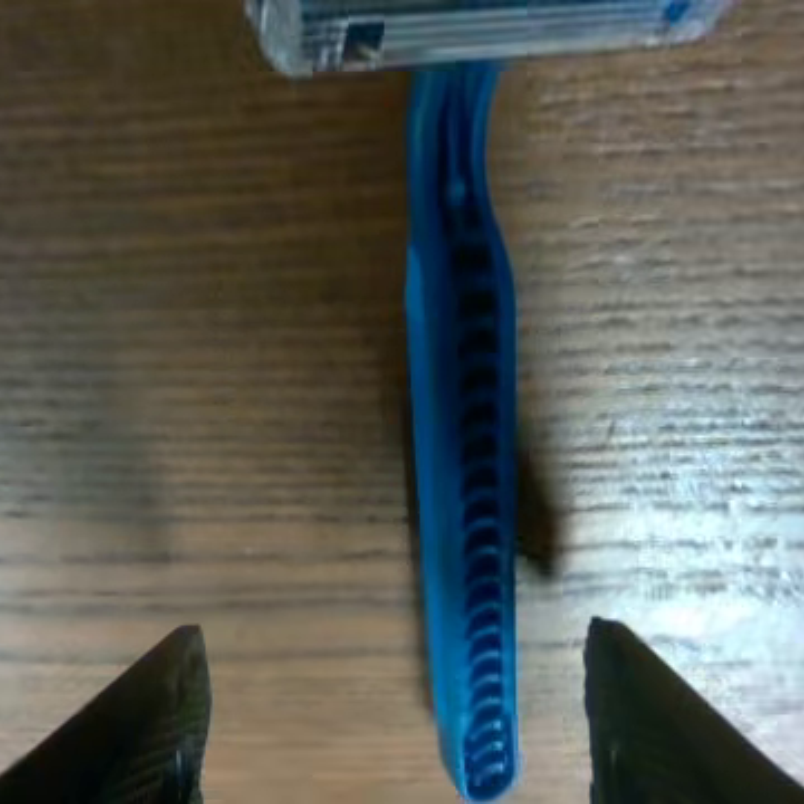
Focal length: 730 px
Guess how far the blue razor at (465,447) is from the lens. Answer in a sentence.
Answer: The photo places the blue razor at (465,447) at a depth of 0.092m.
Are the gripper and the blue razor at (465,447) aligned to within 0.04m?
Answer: yep
